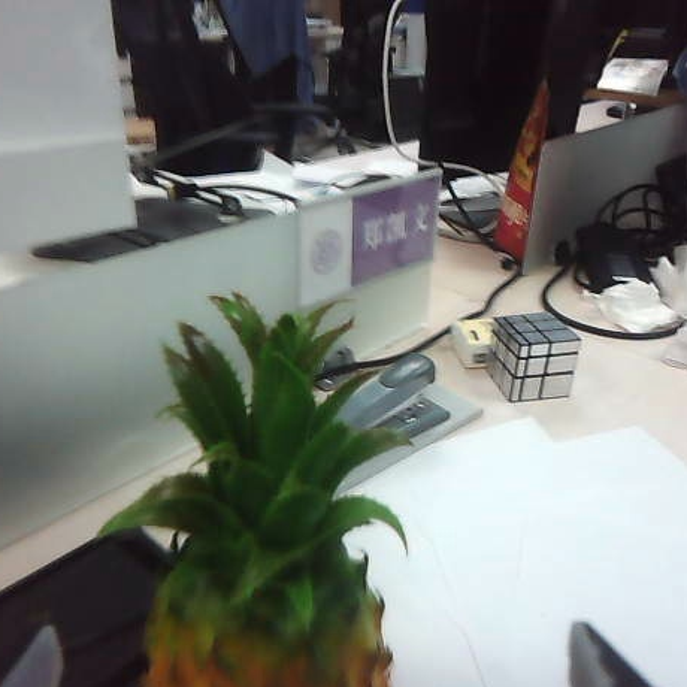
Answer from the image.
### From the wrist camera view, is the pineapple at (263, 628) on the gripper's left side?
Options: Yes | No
Yes

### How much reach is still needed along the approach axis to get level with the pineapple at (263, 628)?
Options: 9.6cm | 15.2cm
9.6cm

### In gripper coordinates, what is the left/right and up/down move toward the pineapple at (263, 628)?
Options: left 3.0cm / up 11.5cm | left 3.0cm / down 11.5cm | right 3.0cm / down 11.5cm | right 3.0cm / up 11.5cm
left 3.0cm / down 11.5cm

